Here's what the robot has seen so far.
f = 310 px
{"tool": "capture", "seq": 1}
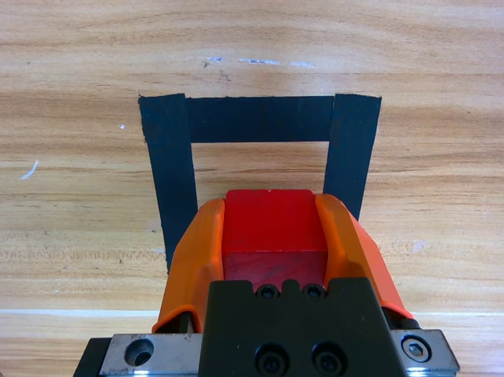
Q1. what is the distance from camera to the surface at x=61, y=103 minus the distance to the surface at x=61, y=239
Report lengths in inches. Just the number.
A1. -1.3

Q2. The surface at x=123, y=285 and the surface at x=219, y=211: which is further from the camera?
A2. surface at x=123, y=285

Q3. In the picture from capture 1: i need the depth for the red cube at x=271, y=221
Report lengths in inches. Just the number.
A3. 4.9

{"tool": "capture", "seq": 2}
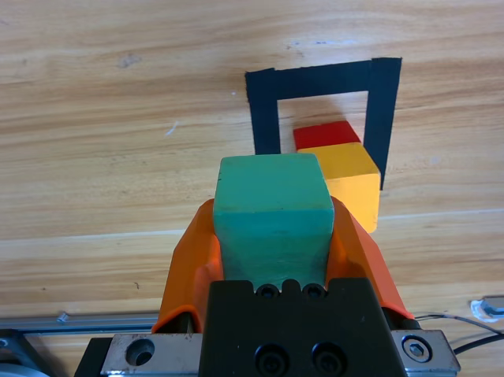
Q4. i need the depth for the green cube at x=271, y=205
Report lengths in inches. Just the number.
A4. 4.2

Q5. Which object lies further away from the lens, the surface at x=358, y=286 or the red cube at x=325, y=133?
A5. red cube at x=325, y=133

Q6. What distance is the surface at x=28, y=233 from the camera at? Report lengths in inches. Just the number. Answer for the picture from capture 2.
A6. 11.4

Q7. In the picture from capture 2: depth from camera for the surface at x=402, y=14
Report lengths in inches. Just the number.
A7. 7.4

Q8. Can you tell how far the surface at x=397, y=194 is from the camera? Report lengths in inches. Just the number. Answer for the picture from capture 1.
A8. 6.0

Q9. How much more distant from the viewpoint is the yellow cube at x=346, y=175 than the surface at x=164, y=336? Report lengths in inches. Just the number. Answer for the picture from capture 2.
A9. 3.3

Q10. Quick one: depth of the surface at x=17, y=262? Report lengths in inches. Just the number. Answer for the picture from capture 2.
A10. 12.2

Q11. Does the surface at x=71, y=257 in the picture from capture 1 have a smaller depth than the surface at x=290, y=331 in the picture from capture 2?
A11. no

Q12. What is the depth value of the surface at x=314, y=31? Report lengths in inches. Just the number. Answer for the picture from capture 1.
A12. 4.7

